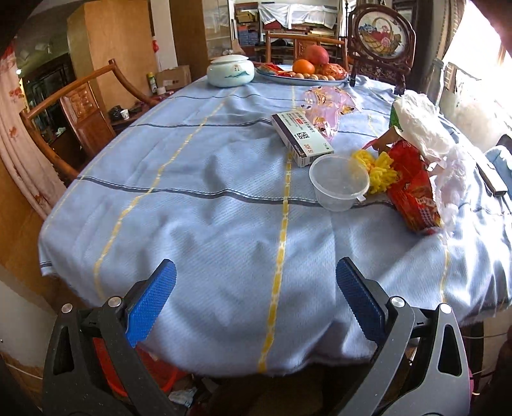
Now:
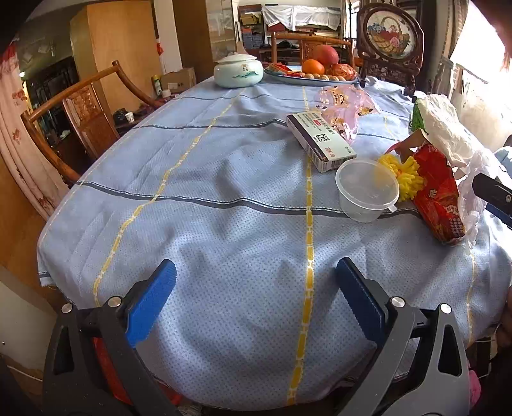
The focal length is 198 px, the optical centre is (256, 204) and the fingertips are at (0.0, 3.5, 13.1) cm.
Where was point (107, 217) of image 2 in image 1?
[107, 207]
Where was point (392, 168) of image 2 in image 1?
[365, 162]
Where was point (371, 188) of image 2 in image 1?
[343, 180]
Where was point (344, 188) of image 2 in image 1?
[316, 181]
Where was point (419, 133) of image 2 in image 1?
[393, 130]
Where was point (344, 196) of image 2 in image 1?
[316, 187]
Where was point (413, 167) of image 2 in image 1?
[386, 161]
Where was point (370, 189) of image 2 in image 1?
[342, 181]
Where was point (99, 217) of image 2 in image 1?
[100, 207]
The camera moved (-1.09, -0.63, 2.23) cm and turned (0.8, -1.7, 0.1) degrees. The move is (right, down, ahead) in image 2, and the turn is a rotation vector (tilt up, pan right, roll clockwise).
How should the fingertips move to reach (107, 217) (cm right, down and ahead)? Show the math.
Same point in image 1: (107, 207)
Lens distortion: too large to triangulate
Estimated depth: about 15.7 cm
Right of the camera: about -15.1 cm
Down from the camera: about 1.2 cm
From the fingertips = (right, down, depth) - fingertips = (-15.1, 1.2, 15.7) - (0.0, 3.5, 13.1) = (-15.1, -2.3, 2.6) cm
Between the fingers? no
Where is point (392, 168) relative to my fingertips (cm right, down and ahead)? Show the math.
Same point in image 1: (365, 162)
Lens distortion: too large to triangulate
Estimated depth: about 14.8 cm
Right of the camera: about 12.5 cm
Down from the camera: about -3.4 cm
From the fingertips = (right, down, depth) - fingertips = (12.5, -3.4, 14.8) - (0.0, 3.5, 13.1) = (12.5, -6.9, 1.7) cm
Between the fingers? no
